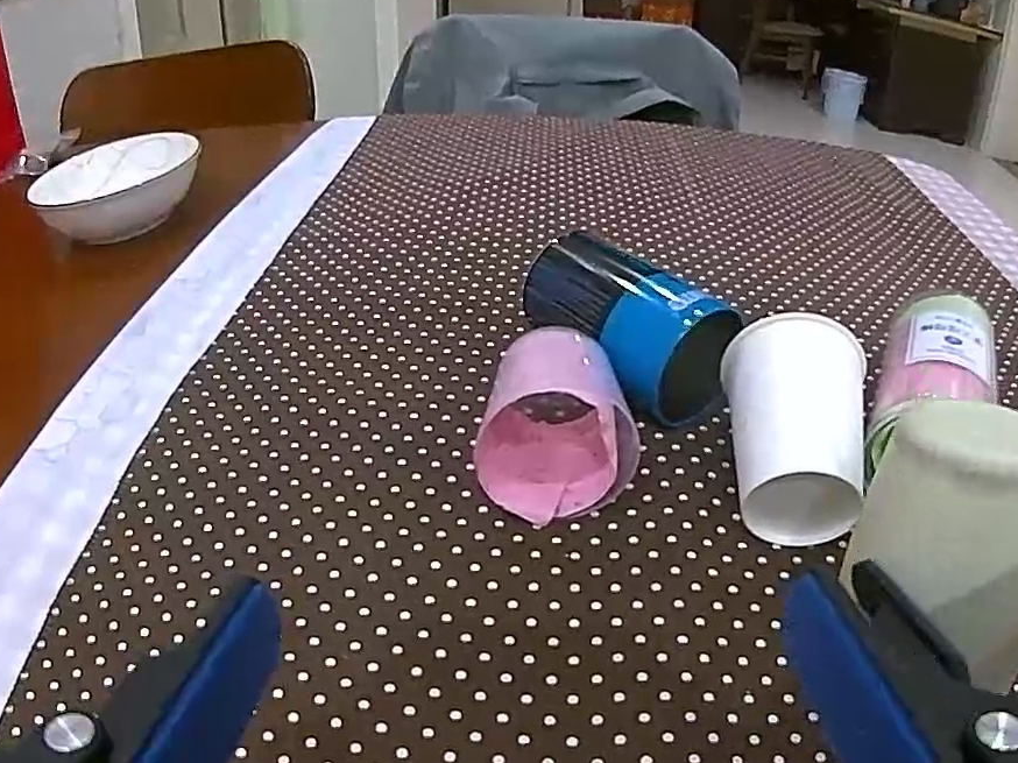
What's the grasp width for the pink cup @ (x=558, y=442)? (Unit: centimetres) 6.6 cm
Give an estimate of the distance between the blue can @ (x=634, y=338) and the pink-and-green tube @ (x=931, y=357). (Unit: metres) 0.146 m
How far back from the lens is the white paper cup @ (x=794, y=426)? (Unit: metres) 0.281 m
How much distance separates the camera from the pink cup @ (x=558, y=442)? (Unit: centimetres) 29.5 cm
